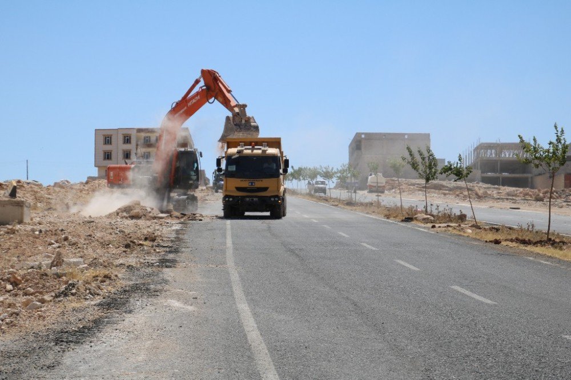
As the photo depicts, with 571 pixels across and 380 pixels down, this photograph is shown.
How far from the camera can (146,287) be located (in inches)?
437

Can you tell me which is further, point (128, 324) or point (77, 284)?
point (77, 284)

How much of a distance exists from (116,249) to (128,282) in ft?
17.3

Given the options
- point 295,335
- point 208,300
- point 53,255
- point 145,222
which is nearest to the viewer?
point 295,335

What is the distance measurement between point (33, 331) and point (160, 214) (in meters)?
22.6

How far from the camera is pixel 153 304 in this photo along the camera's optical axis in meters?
9.49

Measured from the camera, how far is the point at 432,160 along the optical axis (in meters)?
37.8

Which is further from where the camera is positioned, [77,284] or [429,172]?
[429,172]

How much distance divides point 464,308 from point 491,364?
119 inches

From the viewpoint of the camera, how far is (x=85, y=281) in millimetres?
10984

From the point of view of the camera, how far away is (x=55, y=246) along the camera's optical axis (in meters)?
16.2

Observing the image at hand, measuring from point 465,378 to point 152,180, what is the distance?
29.9m

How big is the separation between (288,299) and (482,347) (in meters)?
3.52

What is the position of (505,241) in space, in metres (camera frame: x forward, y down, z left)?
(22.22, 1.68, -7.14)

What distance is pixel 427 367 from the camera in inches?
248

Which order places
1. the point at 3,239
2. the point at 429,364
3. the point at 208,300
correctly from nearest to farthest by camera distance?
the point at 429,364
the point at 208,300
the point at 3,239

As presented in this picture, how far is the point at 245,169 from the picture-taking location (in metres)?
29.7

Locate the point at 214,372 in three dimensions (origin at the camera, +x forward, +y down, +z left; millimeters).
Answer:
(6086, 1622, 632)

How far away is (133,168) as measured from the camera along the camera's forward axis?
37.4 m

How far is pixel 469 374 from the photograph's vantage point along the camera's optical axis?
608 cm

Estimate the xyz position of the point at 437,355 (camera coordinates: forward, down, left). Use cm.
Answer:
(676, 164, -150)

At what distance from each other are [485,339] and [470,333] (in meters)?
0.33

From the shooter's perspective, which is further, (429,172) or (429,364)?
(429,172)
